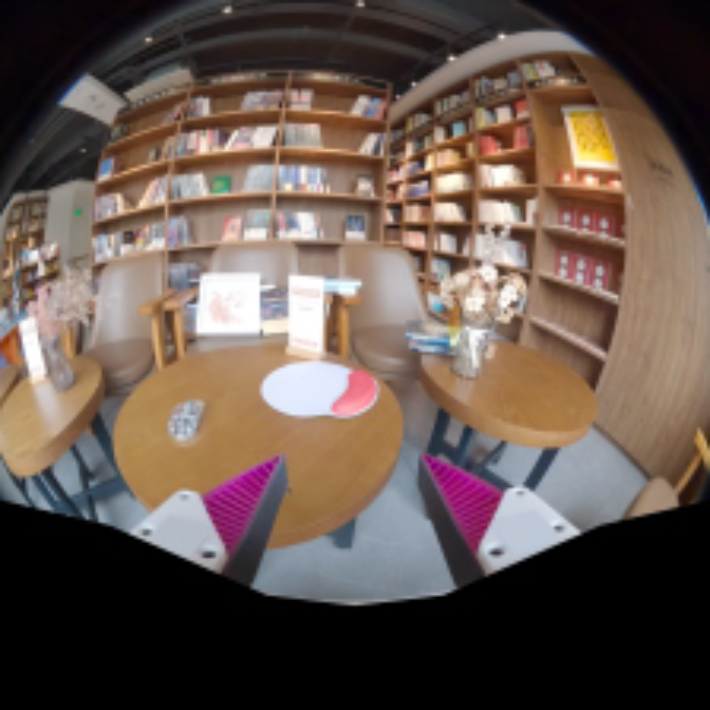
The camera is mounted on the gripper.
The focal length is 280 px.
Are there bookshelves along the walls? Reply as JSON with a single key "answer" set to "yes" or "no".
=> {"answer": "yes"}
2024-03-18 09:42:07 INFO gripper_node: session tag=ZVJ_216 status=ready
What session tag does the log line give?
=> The session tag in the log line is ZVJ_216.
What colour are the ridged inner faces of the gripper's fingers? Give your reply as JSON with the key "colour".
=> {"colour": "magenta"}
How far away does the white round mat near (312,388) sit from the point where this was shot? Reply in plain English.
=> 59.6 cm.
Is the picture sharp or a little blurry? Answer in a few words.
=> A little blurry
